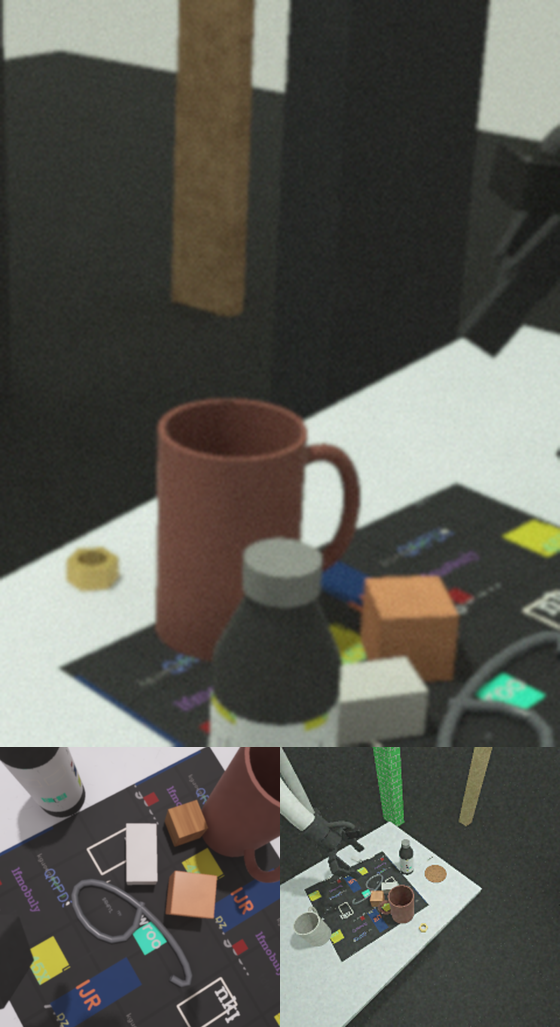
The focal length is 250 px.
How far away from the viewer does the block at pixel <141, 854> sit, in meters? No need to be exact.
Answer: 0.24 m
Give the depth of the mug at pixel <263, 817> relative to the camera. (Unit: meters) No need to be exact.
Answer: 0.17 m
Is the point at <121, 879> or is the point at <184, 889> the farther one from the camera?
Answer: the point at <121, 879>
What's the depth of the bottle at pixel <45, 775> in this frame, in meters? No need to be exact.
Answer: 0.19 m
does the point at <58, 964> exceed 0.1 m in distance from the camera
Yes or no?
Answer: yes
